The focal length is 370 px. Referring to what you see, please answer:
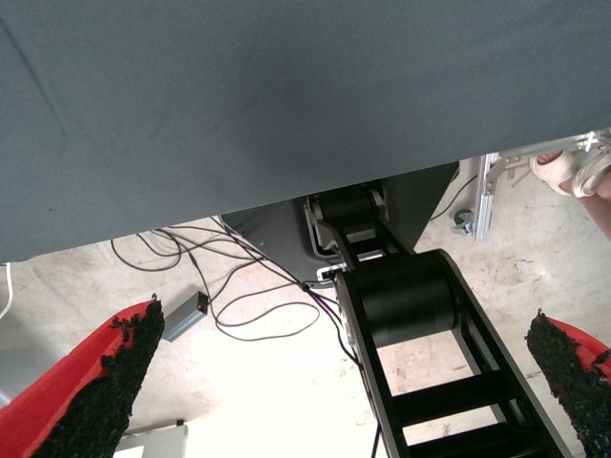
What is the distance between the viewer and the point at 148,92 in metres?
0.20

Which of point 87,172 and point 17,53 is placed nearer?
point 17,53

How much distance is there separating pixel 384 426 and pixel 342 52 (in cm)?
38.3

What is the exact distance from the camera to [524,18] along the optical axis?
0.21 m

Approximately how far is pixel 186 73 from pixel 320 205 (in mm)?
703

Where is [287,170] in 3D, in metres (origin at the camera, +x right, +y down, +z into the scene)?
(-0.015, -0.041, 0.238)

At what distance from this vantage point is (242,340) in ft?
5.53

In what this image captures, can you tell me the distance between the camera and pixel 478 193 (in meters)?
1.26

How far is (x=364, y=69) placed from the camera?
0.21 meters

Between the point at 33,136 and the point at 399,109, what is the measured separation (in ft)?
0.69

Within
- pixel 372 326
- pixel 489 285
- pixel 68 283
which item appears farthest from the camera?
pixel 489 285

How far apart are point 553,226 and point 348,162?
1.66 metres

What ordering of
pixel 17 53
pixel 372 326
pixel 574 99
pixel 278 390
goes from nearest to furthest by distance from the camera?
pixel 17 53 → pixel 574 99 → pixel 372 326 → pixel 278 390

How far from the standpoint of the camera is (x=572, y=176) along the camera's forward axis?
1.26 metres

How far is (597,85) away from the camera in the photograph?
9.47 inches

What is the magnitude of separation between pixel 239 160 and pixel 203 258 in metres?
1.21

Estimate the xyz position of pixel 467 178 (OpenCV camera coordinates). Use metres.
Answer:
(0.562, -0.199, 1.344)

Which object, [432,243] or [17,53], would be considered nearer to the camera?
[17,53]

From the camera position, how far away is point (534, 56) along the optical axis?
22.3 centimetres

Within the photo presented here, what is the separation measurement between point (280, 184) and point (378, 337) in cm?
34.6

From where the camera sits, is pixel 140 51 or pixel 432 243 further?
pixel 432 243

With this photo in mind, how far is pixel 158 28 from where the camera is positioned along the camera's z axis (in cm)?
18.4

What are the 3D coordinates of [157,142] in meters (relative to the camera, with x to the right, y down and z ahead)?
(-0.090, -0.053, 0.215)
